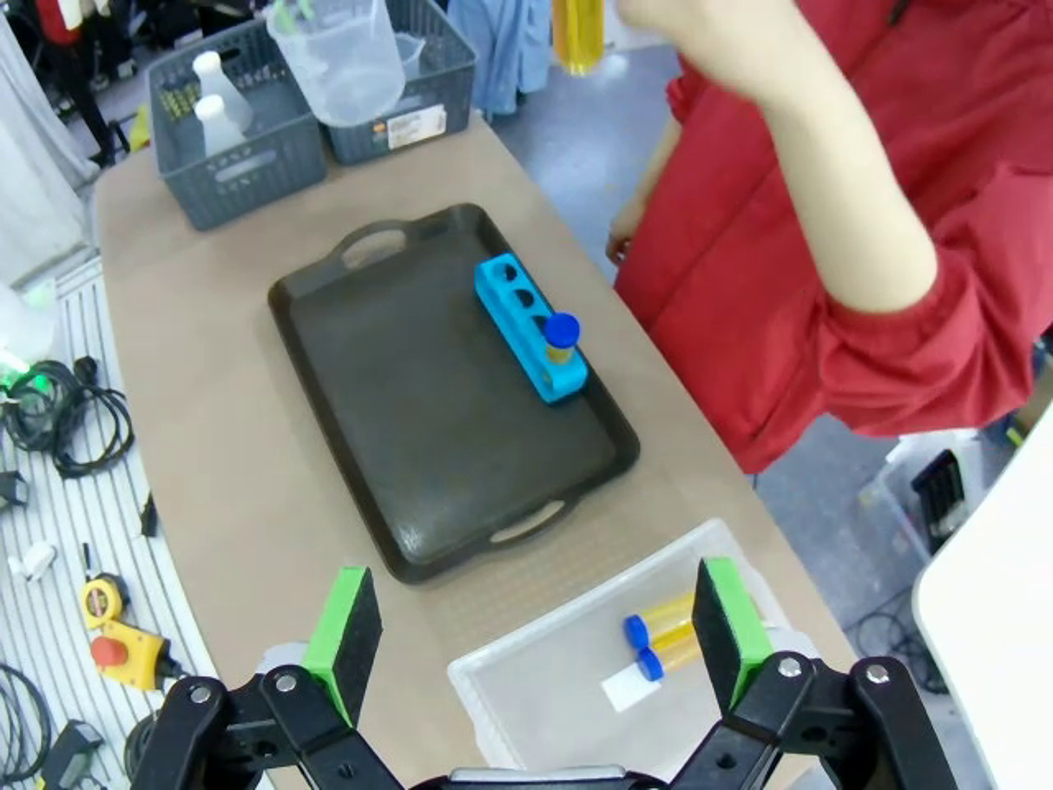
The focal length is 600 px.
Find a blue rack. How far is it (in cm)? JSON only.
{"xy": [505, 288], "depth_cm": 63.5}
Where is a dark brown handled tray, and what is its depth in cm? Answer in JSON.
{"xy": [451, 453], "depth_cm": 62.0}
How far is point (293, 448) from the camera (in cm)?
61.1
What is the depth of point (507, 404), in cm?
64.6
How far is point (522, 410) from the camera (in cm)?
64.4
